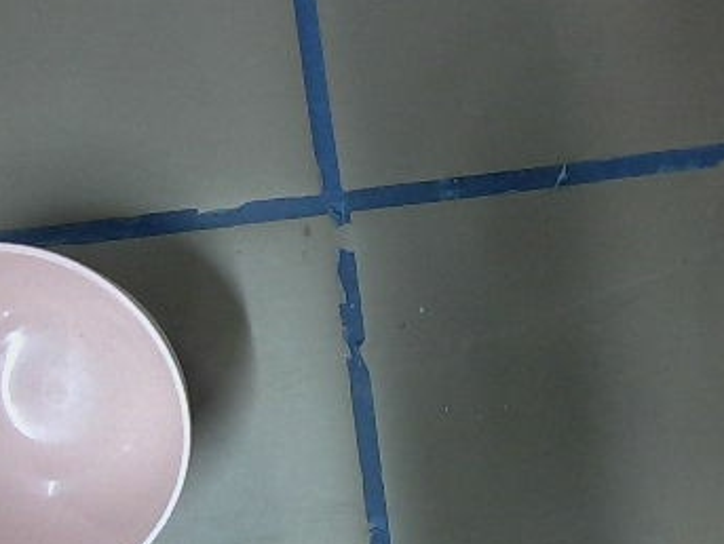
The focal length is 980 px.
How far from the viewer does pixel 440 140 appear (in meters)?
0.446

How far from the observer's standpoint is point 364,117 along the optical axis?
445 mm

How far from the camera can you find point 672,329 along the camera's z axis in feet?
1.484

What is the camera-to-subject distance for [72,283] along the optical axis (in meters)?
0.416

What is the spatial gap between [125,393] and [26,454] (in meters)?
0.056

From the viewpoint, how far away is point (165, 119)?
0.446m

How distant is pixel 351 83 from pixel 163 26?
87 millimetres

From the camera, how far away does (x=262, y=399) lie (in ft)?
1.502

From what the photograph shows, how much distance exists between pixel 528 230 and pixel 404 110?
3.11 inches

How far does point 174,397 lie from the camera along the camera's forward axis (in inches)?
16.43

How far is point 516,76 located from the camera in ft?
1.452

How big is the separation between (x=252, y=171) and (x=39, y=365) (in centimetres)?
13.2

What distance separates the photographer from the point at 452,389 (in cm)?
45.6

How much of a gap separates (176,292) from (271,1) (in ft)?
0.452

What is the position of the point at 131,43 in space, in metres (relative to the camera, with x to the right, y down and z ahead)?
(-0.102, -0.102, 0.443)

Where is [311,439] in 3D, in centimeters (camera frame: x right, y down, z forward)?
(-2.4, 7.9, 45.9)

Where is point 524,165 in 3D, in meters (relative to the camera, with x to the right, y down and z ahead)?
(0.074, -0.049, 0.446)

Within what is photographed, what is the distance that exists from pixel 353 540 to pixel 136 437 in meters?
0.114
